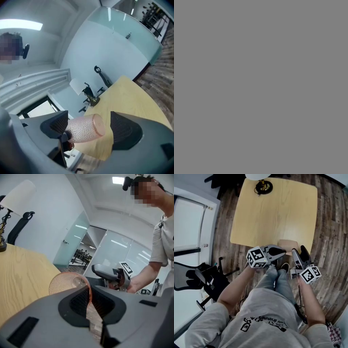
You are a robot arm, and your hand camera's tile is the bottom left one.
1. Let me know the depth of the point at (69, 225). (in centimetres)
156.4 cm
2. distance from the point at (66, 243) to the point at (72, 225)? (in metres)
0.668 m
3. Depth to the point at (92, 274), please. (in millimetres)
2019 mm
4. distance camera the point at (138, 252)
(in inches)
60.9 in
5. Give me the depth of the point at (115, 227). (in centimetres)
190.4 cm
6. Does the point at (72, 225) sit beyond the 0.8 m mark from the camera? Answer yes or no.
yes
